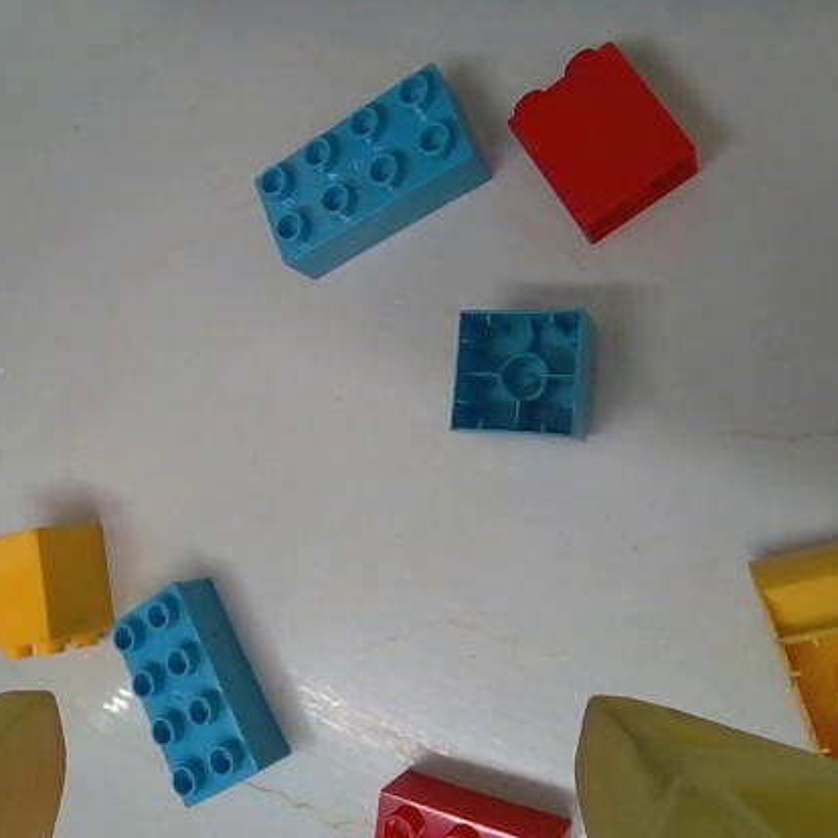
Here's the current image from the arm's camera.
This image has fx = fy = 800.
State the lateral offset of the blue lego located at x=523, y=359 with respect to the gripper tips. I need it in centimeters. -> 5.3 centimeters to the right.
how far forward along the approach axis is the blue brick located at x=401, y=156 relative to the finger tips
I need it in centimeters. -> ~16.8 centimeters.
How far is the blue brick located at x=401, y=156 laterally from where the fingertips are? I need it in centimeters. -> 2.3 centimeters to the right.
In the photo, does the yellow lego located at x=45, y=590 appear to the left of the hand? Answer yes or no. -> Yes.
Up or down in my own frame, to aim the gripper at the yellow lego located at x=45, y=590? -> Down.
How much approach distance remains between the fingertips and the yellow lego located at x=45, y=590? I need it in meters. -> ~0.146 meters.
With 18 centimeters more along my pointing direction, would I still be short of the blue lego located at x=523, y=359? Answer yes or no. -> No.
